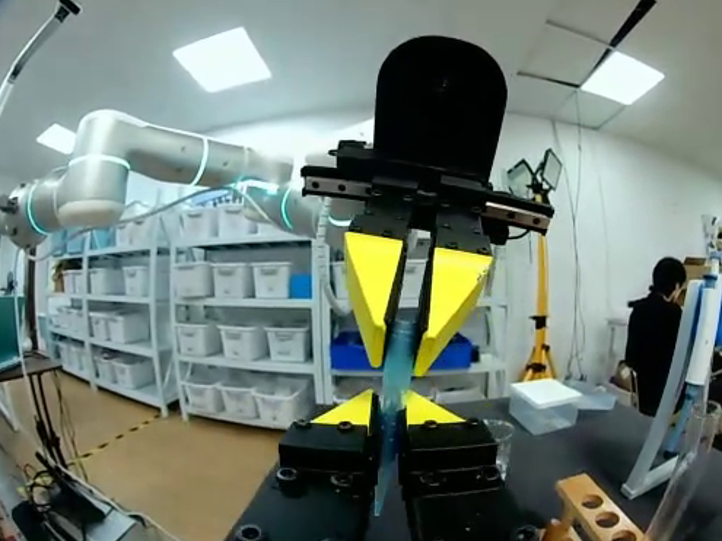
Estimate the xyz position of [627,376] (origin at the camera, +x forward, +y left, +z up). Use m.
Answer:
(1.499, -1.914, -0.764)

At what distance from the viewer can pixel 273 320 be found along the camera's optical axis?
2.37m

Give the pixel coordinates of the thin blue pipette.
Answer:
(394, 382)

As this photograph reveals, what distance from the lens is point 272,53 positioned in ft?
5.69

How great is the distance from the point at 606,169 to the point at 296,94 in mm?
2981

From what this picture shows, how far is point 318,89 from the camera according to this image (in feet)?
7.31

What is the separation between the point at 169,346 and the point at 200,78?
85.12 inches

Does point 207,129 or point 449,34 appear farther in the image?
point 207,129

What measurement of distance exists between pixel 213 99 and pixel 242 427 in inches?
106.19

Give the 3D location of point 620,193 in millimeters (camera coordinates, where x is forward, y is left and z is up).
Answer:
(2165, -2527, 807)

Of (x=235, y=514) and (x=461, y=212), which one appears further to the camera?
(x=235, y=514)

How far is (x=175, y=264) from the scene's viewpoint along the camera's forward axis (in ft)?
6.41

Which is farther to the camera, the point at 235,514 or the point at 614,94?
the point at 614,94

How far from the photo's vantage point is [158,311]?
2.18 meters

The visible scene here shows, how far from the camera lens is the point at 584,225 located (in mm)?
2198

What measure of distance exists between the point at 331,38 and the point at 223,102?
121.2 centimetres

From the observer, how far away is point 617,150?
218.6cm

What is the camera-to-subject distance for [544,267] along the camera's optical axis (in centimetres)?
165.3
